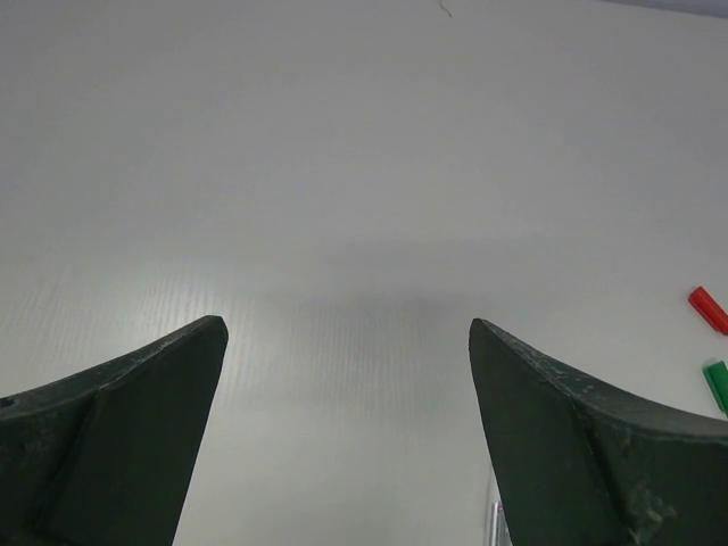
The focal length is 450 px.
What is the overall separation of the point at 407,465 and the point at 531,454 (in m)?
0.203

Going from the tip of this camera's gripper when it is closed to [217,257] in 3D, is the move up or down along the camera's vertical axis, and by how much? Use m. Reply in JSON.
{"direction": "up", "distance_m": 0.032}

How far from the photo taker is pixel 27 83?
14.73 inches

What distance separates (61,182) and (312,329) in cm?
22.4

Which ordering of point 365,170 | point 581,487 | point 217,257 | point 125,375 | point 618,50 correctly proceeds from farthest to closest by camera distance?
point 618,50, point 365,170, point 217,257, point 125,375, point 581,487

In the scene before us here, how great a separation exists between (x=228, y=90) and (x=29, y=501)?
0.395 meters

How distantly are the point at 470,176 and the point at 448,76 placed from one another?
12.5 centimetres

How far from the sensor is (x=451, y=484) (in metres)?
0.276

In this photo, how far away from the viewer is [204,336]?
0.133 meters

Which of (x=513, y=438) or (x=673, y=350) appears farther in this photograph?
(x=673, y=350)

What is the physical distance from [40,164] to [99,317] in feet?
0.472

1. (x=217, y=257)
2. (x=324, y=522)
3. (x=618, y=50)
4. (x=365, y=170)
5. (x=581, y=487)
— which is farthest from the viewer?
(x=618, y=50)

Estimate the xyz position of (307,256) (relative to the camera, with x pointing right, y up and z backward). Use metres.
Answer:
(-0.041, 0.015, -0.335)

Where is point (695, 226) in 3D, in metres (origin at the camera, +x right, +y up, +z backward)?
(0.300, 0.044, -0.396)

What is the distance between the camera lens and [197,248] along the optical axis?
32.6 centimetres

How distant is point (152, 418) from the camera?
10.2 cm

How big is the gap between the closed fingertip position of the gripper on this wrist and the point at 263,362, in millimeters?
165

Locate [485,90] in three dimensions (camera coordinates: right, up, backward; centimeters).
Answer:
(12.2, 18.5, -44.1)

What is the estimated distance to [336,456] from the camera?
0.901 ft

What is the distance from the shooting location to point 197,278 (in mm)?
316

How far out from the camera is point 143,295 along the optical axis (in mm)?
306

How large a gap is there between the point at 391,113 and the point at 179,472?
0.366m

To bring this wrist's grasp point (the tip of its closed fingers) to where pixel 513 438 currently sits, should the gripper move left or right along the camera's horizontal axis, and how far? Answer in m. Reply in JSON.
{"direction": "right", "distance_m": 0.034}

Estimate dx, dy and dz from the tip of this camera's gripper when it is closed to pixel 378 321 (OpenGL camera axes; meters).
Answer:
(0.010, -0.013, -0.169)

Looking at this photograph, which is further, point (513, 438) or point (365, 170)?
point (365, 170)

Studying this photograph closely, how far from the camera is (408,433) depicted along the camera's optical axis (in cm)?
28.6

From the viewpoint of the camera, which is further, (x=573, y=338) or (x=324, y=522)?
(x=573, y=338)
